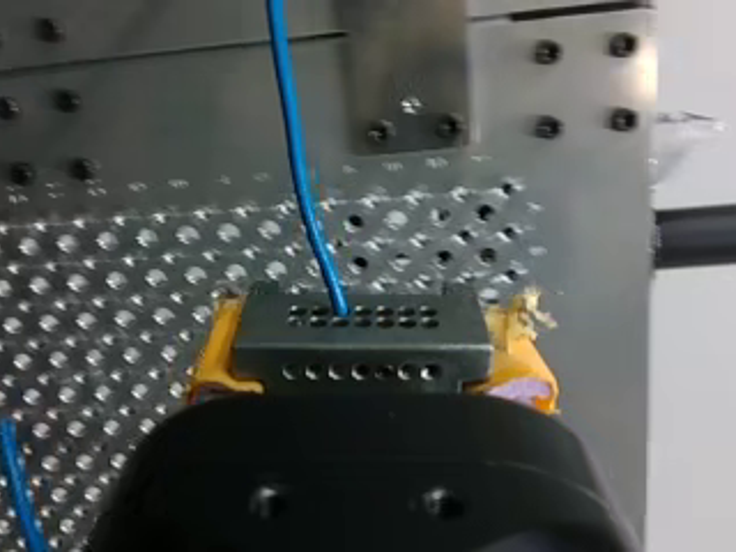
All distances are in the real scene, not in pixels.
Input: Any idea how far pixel (458, 102) is from pixel (336, 143)?
Output: Approximately 5.6 cm.
Input: Work out whether pixel (40, 454) or the dark grey rectangular connector at pixel (357, 339) is the more distant one.
Output: Pixel (40, 454).
Input: camera to pixel (97, 412) longer than camera to pixel (461, 143)? (yes/no)
Output: Yes.
